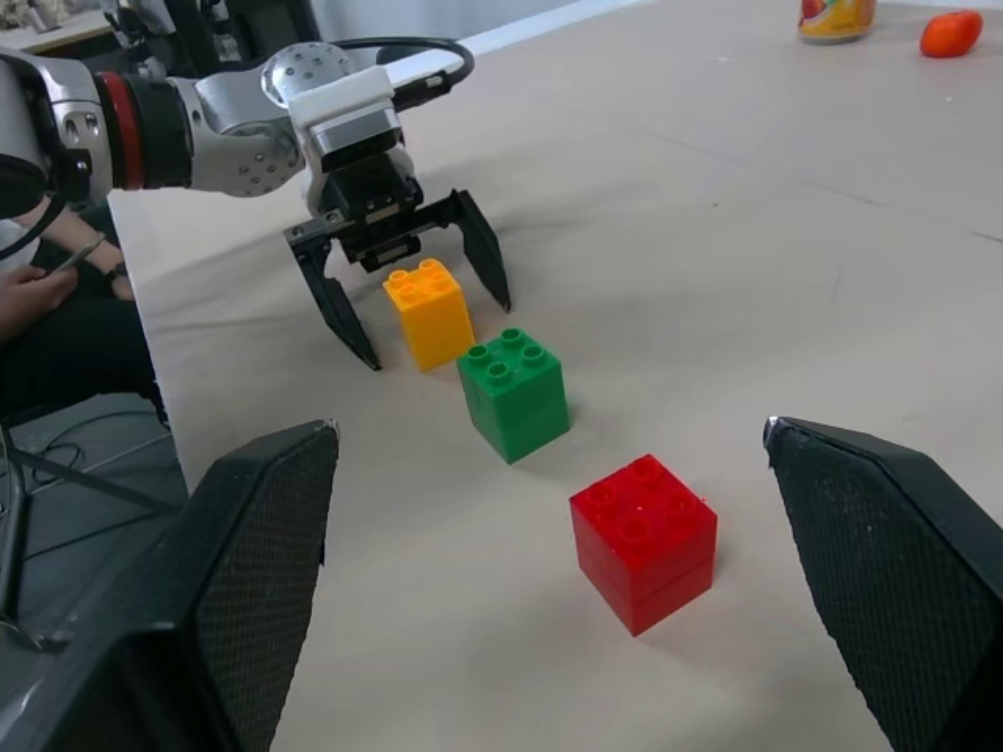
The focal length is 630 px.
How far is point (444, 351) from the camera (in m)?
0.295
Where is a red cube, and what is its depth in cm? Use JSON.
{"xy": [644, 541], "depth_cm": 16.3}
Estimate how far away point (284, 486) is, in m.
0.076
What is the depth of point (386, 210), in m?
0.316
